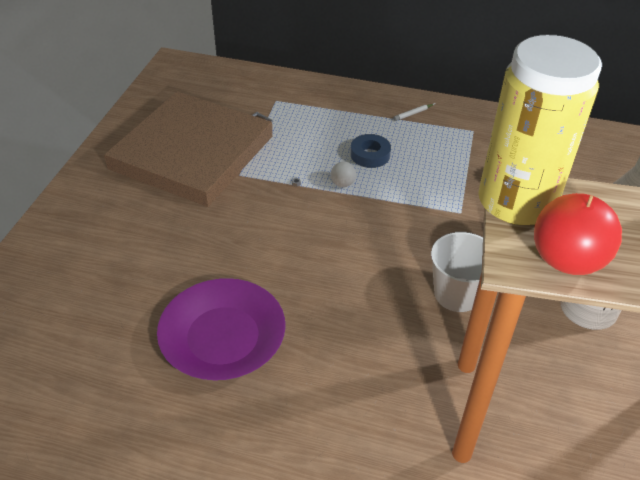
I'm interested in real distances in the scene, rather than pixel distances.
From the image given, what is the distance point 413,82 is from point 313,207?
2.193ft

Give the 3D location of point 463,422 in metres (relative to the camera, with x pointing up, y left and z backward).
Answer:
(-0.193, -0.151, -0.761)

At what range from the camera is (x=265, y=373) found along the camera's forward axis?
88.9cm

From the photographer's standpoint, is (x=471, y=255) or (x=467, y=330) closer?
(x=467, y=330)

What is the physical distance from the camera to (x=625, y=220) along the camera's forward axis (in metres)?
0.649

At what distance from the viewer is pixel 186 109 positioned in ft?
3.998

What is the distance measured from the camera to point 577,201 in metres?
0.573

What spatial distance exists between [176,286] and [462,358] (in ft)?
1.290

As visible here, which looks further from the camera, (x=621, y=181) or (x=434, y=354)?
(x=434, y=354)

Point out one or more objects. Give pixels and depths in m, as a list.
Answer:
- jar (538, 126): 0.561 m
- plate (221, 329): 0.930 m

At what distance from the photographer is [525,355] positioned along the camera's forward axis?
91.3 centimetres

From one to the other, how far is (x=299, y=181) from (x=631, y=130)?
592 mm

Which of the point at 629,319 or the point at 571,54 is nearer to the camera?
the point at 571,54

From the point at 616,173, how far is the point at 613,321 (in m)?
0.325

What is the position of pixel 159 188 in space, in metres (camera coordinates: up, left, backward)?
(0.080, 0.250, -1.122)

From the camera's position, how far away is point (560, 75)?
0.535 metres

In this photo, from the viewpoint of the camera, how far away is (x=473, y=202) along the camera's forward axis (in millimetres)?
1114

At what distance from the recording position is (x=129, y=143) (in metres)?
1.152
